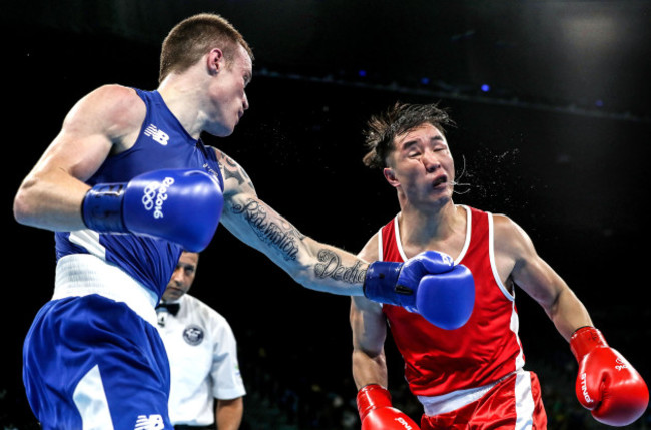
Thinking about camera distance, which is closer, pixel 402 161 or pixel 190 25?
pixel 190 25

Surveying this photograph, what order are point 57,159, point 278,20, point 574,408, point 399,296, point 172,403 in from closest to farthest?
1. point 57,159
2. point 399,296
3. point 172,403
4. point 278,20
5. point 574,408

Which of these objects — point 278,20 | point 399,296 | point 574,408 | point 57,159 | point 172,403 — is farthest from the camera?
point 574,408

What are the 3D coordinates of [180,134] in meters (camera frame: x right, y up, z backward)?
(-0.43, 0.24, -1.95)

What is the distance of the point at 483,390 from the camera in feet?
7.77

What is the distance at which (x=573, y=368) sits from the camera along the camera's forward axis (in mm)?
9109

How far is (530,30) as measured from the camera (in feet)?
17.4

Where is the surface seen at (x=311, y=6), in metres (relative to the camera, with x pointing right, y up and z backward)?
(-0.10, 1.54, -4.80)

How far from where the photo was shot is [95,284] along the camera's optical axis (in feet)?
5.28

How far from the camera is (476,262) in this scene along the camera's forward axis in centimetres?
249

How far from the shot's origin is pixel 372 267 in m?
2.11

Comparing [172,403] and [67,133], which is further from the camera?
[172,403]

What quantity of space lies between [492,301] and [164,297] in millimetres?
1878

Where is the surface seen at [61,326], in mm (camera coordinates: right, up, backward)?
(-625, -263, -1536)

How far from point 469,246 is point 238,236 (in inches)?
35.3

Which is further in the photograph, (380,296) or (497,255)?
(497,255)

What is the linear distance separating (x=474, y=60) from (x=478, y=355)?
3741 mm

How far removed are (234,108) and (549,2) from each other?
3.95 metres

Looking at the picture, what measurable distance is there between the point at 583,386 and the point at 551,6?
3775mm

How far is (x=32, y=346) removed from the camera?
1.58 m

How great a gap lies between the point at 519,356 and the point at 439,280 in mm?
807

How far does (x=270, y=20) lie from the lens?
4.74 meters

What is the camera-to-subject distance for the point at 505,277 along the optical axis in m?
2.50
